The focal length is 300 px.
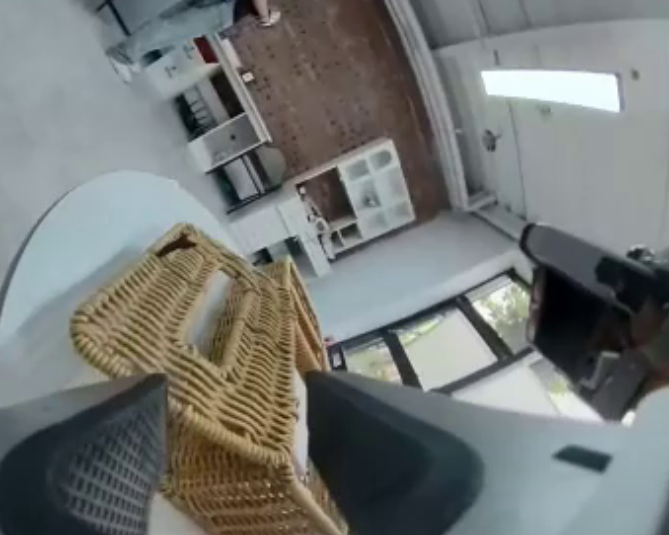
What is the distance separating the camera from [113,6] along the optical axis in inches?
58.35

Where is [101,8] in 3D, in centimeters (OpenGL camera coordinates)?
(-165.0, 201.3, -127.8)

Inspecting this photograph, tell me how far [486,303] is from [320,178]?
2201 mm

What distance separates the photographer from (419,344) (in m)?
3.066

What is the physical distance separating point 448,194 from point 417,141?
2.675 ft

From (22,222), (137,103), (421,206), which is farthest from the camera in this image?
(421,206)

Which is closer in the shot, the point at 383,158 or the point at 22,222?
the point at 22,222

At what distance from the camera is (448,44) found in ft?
8.776

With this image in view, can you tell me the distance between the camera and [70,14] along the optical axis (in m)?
0.919

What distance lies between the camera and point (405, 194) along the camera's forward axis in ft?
11.309

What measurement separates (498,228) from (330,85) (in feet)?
7.848

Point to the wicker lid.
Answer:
(208, 310)

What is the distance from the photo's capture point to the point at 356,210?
11.188 feet

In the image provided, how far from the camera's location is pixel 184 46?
69.94 inches

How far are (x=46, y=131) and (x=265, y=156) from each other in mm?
2394

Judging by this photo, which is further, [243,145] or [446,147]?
[446,147]

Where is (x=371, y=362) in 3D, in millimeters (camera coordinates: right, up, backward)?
(394, -946, -3064)

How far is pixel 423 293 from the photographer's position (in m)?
3.118
